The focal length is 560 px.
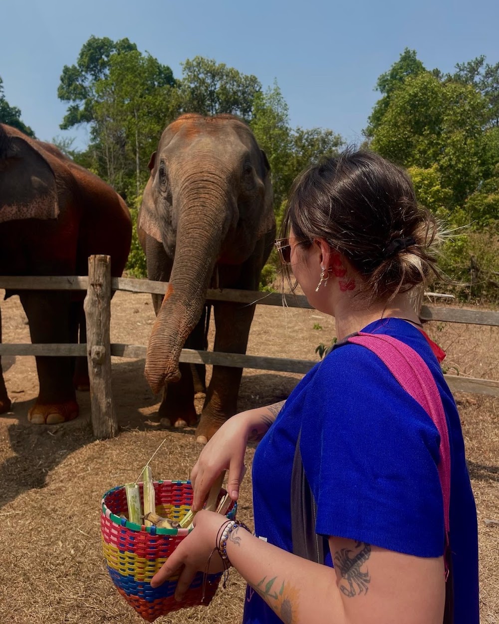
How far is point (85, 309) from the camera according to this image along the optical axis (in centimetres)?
474

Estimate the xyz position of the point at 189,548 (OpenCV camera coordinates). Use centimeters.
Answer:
(-13, 52, 122)

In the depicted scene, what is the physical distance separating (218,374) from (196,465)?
141 inches

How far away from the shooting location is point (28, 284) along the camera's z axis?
16.1 feet

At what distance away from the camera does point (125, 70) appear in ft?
149

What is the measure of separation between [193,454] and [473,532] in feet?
12.0

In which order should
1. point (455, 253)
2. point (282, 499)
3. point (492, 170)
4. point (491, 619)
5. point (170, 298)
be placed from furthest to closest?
point (492, 170) > point (455, 253) > point (170, 298) > point (491, 619) > point (282, 499)

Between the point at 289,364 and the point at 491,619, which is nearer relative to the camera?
the point at 491,619

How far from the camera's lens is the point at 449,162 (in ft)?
74.7

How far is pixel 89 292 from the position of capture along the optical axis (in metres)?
4.71

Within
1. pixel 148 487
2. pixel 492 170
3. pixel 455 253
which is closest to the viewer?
pixel 148 487

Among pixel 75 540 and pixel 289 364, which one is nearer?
pixel 75 540

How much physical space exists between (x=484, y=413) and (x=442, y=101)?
22.4 meters

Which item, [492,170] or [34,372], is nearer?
[34,372]

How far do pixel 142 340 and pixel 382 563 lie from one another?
8800mm

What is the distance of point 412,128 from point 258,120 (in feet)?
32.6

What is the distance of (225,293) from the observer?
4.86 metres

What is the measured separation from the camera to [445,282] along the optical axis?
5.02 feet

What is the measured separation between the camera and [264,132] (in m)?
28.1

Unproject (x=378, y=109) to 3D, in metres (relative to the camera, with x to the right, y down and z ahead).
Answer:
(9.50, -14.93, 40.88)

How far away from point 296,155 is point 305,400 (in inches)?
1013

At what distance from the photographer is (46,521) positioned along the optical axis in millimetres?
3525

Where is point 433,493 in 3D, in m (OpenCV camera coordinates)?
(0.28, 0.27, 0.84)
